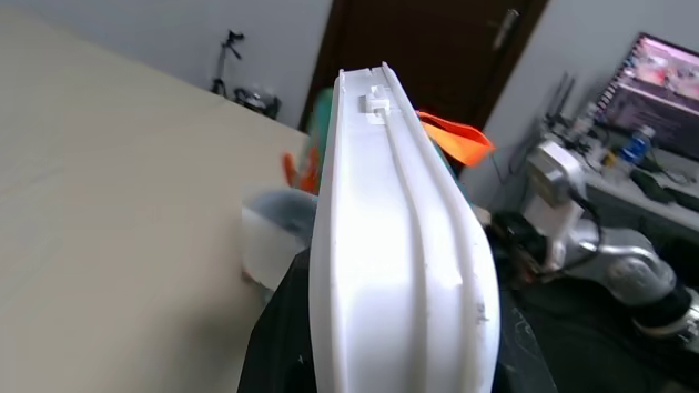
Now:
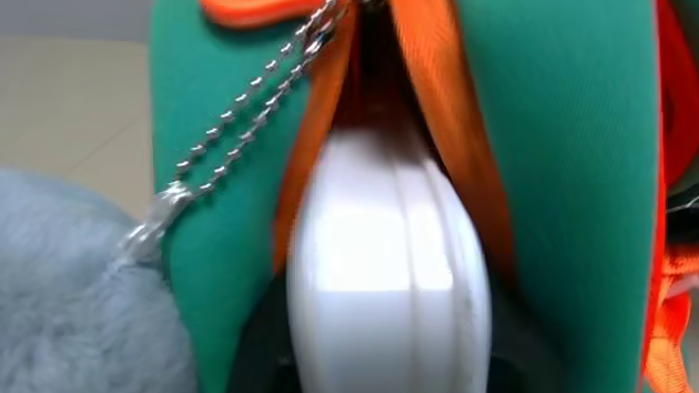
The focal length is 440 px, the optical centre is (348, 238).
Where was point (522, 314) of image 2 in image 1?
on the gripper
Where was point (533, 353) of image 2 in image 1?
on the gripper
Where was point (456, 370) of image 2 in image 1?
moved
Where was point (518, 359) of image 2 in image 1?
on the gripper
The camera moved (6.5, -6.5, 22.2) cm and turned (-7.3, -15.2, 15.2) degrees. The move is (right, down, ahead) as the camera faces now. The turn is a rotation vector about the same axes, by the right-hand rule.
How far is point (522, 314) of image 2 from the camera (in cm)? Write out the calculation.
Match in image 1: it moves with the camera, so can't triangulate
Depth ≈ 8.6 cm
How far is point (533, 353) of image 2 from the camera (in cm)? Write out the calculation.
Match in image 1: it moves with the camera, so can't triangulate
Depth ≈ 7.6 cm
